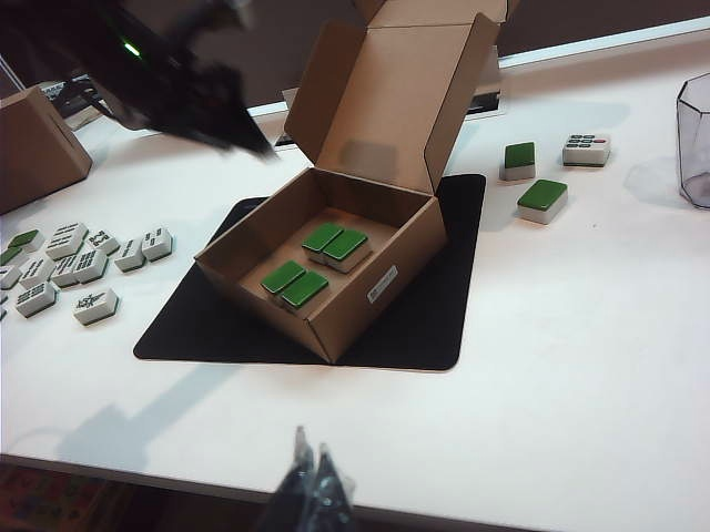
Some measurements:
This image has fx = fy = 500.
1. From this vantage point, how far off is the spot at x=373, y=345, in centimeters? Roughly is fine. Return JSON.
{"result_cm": 46}
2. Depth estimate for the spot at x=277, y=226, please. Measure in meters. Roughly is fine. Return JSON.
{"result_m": 0.62}
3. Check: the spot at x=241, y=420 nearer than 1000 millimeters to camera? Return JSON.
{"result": true}
